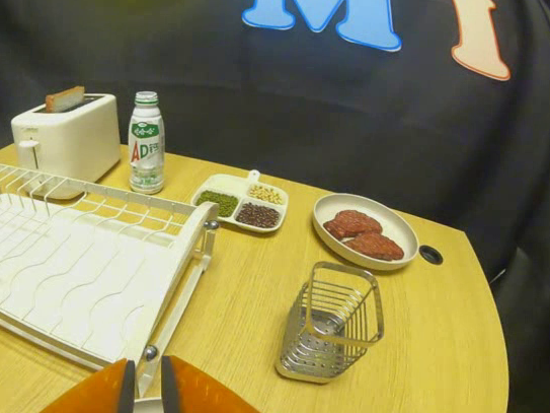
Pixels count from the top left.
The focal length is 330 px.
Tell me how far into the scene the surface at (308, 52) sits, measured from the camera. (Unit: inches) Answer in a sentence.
The camera is 25.9 inches from the surface at (308, 52).
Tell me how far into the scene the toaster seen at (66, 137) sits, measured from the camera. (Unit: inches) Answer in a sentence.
The camera is 16.3 inches from the toaster seen at (66, 137).
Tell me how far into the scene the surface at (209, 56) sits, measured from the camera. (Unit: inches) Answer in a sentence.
The camera is 26.3 inches from the surface at (209, 56).
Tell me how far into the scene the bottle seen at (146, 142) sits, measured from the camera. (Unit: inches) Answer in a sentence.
The camera is 19.5 inches from the bottle seen at (146, 142).
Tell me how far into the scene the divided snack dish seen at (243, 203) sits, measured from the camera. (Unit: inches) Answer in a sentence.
The camera is 22.7 inches from the divided snack dish seen at (243, 203).
